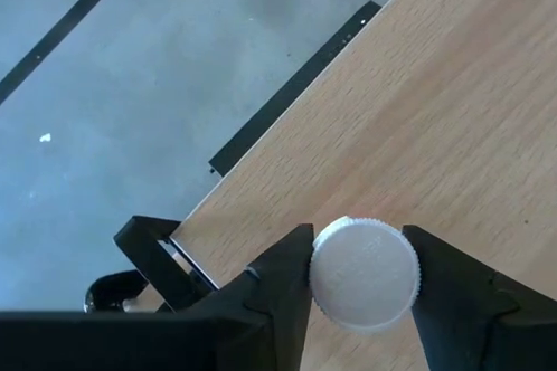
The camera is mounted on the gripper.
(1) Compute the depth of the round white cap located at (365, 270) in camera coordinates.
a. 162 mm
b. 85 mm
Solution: b.
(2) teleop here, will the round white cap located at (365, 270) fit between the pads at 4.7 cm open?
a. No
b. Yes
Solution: b.
